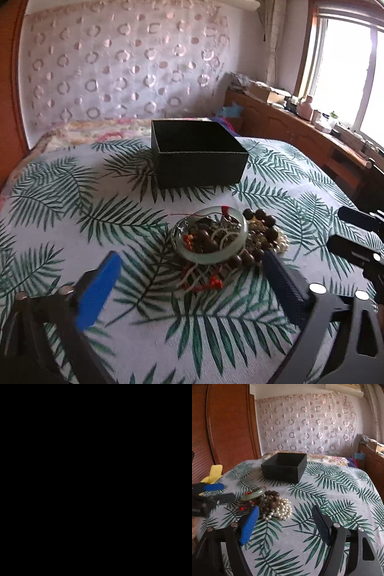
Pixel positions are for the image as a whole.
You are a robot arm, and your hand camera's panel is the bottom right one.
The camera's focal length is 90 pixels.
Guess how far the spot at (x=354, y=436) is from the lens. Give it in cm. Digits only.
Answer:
147.6
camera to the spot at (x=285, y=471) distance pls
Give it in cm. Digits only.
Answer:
26.9
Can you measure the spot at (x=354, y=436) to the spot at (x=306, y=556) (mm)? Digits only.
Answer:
2304
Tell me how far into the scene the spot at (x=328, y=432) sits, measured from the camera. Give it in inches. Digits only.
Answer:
66.2
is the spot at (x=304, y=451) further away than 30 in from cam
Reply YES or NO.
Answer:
YES
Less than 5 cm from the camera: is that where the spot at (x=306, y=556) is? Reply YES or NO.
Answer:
NO
